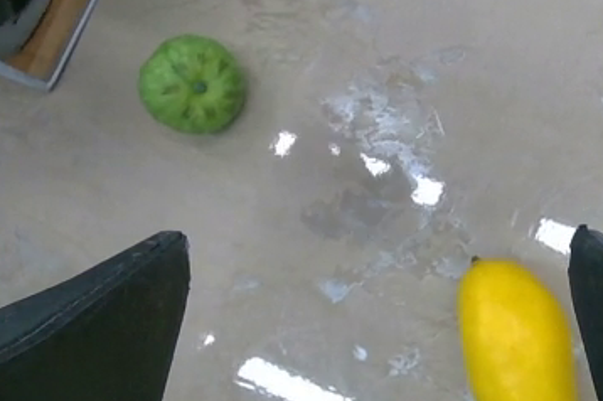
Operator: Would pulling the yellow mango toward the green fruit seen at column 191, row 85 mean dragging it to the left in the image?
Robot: Yes.
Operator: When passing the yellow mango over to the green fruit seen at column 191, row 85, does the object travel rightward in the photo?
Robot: No.
